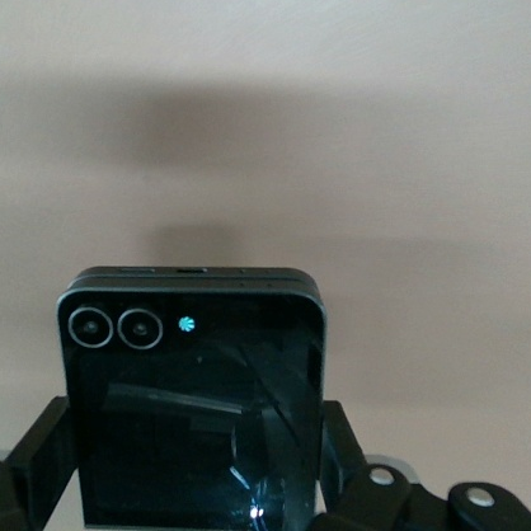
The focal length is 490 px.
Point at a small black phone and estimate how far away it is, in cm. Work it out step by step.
Location: (193, 365)
Edges: (69, 396), (321, 400)
Span in pixels = √((321 - 69)² + (400 - 396)²) = 252 px
Actual span ≈ 7.1 cm
Distance = focal length · actual span / span in pixels = 490 · 7.1 / 252 = 13.8 cm
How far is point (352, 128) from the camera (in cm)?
19.1
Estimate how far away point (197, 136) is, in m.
0.195
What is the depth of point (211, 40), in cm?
18.2
